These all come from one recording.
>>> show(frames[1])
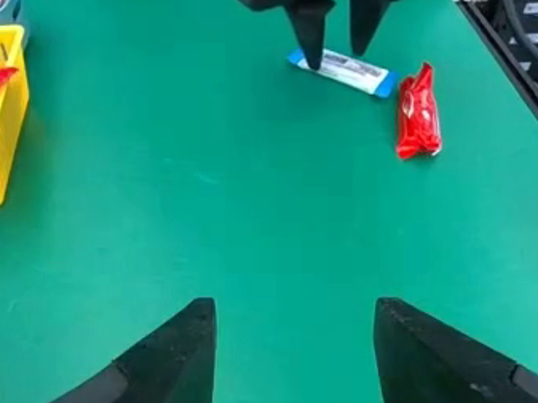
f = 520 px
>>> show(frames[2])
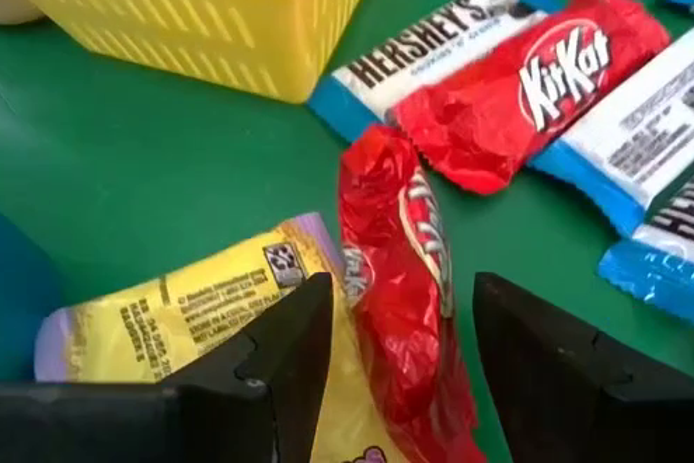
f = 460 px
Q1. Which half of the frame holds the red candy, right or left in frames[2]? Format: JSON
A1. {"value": "right"}

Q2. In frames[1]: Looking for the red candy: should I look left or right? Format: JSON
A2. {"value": "right"}

